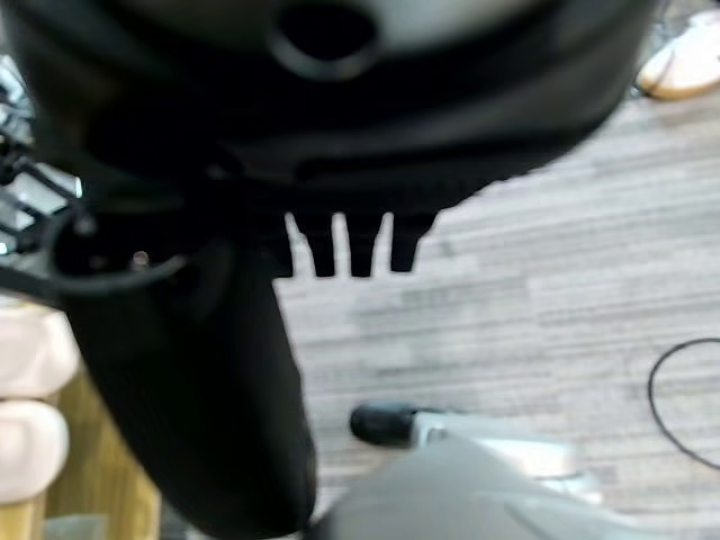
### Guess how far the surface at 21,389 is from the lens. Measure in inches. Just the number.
13.3

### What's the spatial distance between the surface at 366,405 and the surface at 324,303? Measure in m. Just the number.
0.198

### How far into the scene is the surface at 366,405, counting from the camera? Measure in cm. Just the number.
55.4

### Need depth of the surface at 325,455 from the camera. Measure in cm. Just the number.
55.9

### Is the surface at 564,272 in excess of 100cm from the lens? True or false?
False

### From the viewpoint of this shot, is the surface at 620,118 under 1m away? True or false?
True

